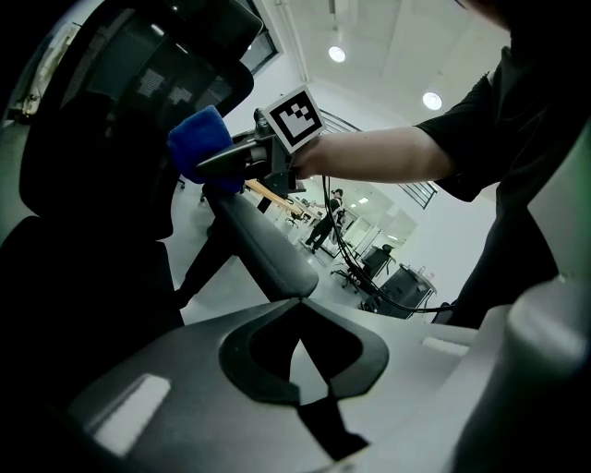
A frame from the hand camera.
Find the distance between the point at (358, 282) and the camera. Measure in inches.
roughly 120.8 in

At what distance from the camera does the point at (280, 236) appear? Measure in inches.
roughly 7.8 in

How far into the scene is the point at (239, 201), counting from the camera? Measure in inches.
roughly 8.6 in

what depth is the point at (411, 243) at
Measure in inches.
roughly 124.4 in

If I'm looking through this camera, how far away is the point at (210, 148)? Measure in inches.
roughly 6.3 in

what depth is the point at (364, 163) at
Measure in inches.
roughly 7.5 in

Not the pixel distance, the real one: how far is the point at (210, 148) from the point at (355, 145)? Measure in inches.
roughly 8.3 in

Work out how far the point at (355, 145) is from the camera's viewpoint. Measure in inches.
roughly 7.1 in

